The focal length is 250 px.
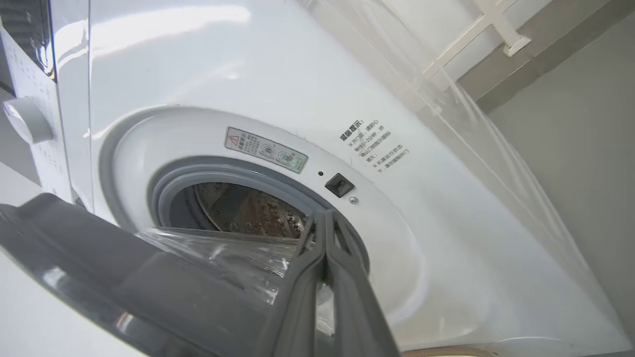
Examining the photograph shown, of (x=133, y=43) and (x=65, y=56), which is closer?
(x=133, y=43)

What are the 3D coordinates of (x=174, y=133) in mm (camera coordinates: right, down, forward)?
(-143, -45, 243)

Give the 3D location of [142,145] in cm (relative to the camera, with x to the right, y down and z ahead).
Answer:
(-19.5, -3.7, 26.7)

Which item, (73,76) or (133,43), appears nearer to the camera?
(133,43)

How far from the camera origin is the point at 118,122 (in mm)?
236

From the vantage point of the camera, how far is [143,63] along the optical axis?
0.187 metres

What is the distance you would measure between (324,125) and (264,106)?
4.7 centimetres

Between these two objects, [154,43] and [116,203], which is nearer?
[154,43]

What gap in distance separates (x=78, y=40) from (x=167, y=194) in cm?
18.0

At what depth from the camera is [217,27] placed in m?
0.154

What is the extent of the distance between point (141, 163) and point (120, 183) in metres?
0.076

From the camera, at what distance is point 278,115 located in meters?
0.180

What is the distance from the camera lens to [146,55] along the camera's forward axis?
0.596 feet

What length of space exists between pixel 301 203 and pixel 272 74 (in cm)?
12.2

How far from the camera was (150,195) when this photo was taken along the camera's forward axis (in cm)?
32.6

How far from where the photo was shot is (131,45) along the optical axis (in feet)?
0.594

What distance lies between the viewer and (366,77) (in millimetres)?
147
